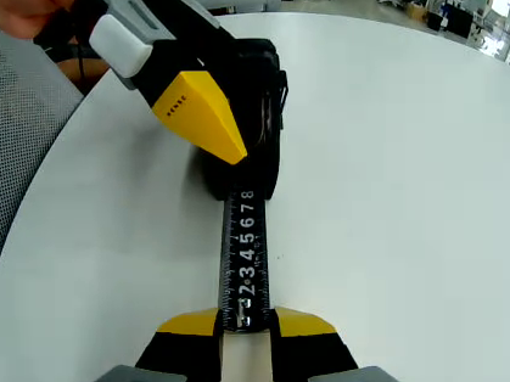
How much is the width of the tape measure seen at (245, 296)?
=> 2.3 centimetres
